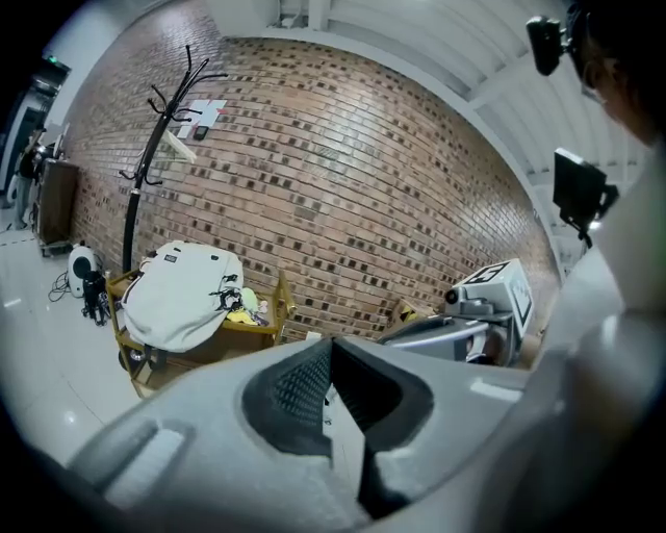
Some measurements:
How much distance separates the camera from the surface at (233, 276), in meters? The camera is separated from the surface at (233, 276) by 0.558 meters.
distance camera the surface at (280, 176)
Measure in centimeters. In this image, the depth of the surface at (280, 176) is roughly 74.5 centimeters.
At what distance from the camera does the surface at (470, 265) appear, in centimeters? The camera is separated from the surface at (470, 265) by 104.7 centimeters.
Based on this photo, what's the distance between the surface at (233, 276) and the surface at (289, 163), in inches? The distance from the surface at (233, 276) to the surface at (289, 163) is 25.0 inches.
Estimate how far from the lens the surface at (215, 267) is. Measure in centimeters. The z-distance from the camera to the surface at (215, 267) is 51.6 centimeters.
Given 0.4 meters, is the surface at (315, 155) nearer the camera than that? No.
